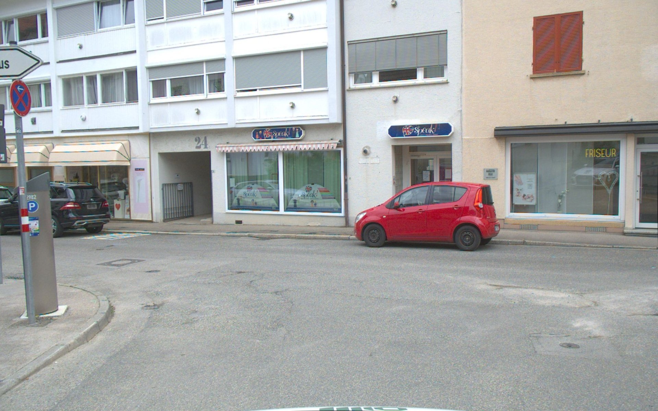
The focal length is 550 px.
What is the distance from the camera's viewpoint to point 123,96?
2222 cm

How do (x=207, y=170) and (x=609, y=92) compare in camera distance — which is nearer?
(x=609, y=92)

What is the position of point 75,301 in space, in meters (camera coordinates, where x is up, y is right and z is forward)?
(-1.45, -3.94, 8.42)

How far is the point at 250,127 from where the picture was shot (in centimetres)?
1922

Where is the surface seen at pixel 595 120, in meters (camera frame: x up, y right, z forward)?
(2.09, 7.04, 14.90)

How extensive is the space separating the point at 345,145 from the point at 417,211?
524 centimetres

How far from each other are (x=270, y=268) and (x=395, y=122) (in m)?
7.84

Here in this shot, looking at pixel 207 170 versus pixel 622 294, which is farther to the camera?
pixel 207 170

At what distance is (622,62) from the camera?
47.8ft

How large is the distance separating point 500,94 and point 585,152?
2.80 m

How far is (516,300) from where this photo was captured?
7.82 metres

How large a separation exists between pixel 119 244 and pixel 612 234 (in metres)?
13.9

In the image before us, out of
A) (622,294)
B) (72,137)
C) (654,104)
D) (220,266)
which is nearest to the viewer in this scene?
(622,294)

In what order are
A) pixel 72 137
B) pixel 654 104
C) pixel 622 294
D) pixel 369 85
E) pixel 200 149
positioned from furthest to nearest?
pixel 72 137, pixel 200 149, pixel 369 85, pixel 654 104, pixel 622 294

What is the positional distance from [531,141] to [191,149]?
39.6 ft

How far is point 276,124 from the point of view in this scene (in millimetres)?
18788

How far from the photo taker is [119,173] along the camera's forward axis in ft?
86.9

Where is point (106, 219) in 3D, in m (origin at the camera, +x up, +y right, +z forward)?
(-0.56, -7.98, 19.35)

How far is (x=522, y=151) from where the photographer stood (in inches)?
636

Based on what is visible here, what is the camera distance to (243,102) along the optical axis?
1924 cm

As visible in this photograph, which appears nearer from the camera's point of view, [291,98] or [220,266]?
[220,266]

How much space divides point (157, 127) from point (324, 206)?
7343 mm

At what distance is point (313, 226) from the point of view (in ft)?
61.5
